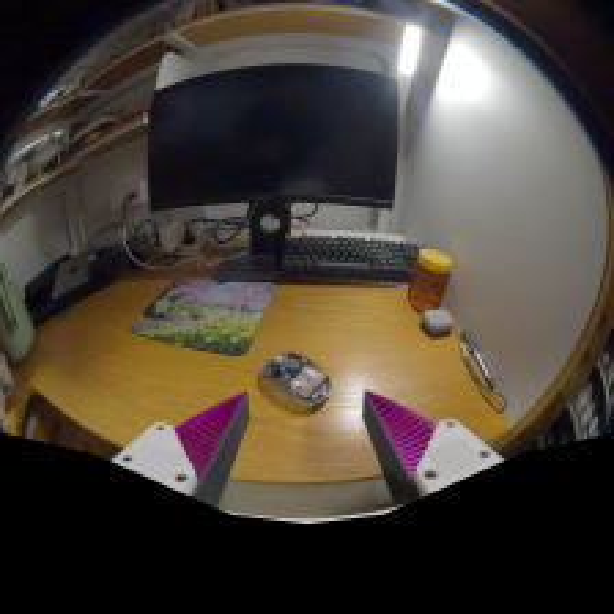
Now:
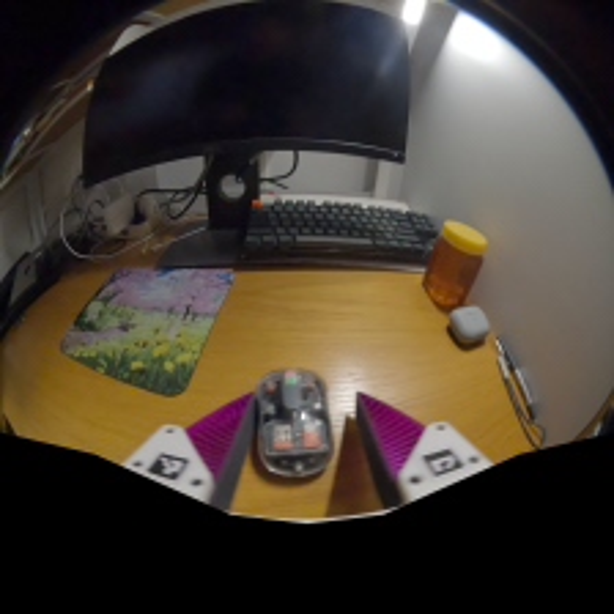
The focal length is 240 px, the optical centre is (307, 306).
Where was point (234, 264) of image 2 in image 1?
[274, 280]
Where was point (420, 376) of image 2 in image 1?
[397, 351]
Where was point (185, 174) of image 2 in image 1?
[227, 208]
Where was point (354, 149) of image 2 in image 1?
[358, 201]
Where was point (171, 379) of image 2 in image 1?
[236, 346]
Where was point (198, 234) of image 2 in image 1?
[244, 257]
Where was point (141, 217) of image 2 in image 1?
[191, 239]
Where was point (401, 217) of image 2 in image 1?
[394, 247]
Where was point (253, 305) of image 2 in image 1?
[289, 306]
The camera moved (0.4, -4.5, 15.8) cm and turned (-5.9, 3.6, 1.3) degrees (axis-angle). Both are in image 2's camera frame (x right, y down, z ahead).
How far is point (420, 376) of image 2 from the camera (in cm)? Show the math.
Match in image 1: (397, 351)
Lens distortion: too large to triangulate
Depth by eye ~ 23.4 cm
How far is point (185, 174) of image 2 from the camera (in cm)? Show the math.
Match in image 1: (227, 208)
Lens distortion: too large to triangulate
Depth by eye ~ 48.3 cm
